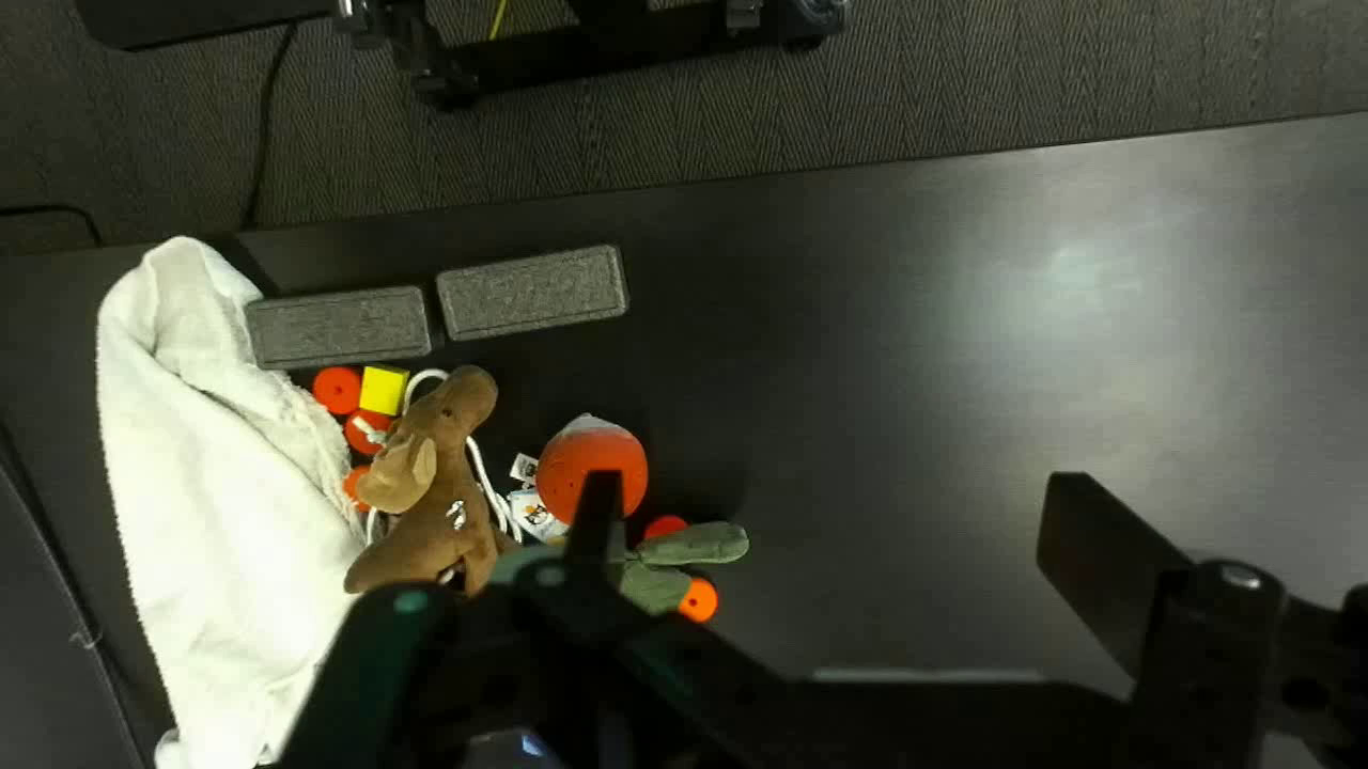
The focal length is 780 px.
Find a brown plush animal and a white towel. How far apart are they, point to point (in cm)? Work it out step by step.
Brown plush animal: at (420, 476), depth ~ 52.1 cm
White towel: at (226, 446), depth ~ 57.2 cm
Difference in the image plane ~ 16.0 cm
Depth difference = 57.2 - 52.1 = 5.1 cm
Straight-line distance = sqrt(difference in the image plane**2 + depth difference**2) = sqrt(16.0**2 + 5.1**2) = 16.8 cm
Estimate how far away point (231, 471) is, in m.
0.58
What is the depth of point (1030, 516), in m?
0.60
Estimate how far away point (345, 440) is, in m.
0.60
